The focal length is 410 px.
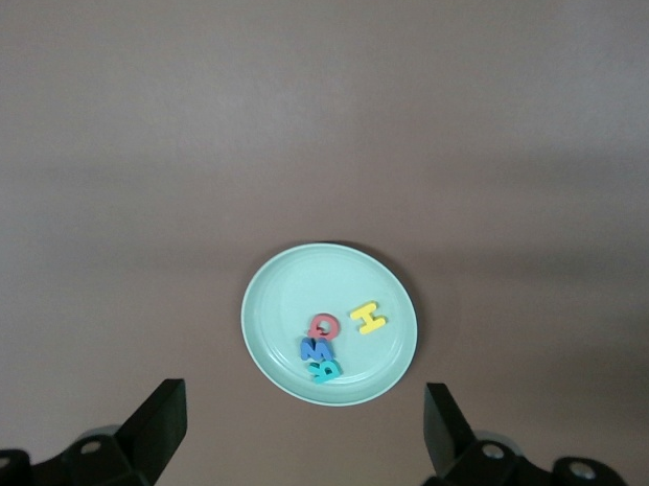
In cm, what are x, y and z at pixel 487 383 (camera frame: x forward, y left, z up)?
(46.3, -19.0, -16.3)

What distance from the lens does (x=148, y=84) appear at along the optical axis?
1.449 ft

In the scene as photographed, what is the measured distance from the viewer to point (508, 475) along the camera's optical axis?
94 mm

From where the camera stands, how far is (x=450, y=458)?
11.4 centimetres

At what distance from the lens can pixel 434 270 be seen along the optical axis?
439mm

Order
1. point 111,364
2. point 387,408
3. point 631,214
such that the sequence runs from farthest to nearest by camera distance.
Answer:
point 111,364 → point 387,408 → point 631,214

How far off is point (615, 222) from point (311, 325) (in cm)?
33.4

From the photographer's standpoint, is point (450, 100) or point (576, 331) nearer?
point (450, 100)

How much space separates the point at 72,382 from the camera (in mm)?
571

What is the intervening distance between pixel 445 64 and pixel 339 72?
4.06 inches

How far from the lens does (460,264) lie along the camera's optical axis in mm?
433

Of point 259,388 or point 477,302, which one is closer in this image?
point 477,302

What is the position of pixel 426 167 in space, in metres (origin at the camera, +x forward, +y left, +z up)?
(0.414, -0.105, 0.077)

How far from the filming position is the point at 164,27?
42.3 cm

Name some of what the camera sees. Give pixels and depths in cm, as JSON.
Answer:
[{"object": "blue letter", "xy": [316, 351], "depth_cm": 47.3}, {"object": "red letter", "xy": [325, 327], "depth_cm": 47.3}, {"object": "teal letter", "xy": [324, 371], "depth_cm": 48.2}, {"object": "mint plate", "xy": [290, 355], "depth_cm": 49.2}]

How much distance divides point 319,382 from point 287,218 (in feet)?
0.66

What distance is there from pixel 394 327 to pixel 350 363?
0.07 m

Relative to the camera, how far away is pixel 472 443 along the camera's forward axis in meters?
0.11
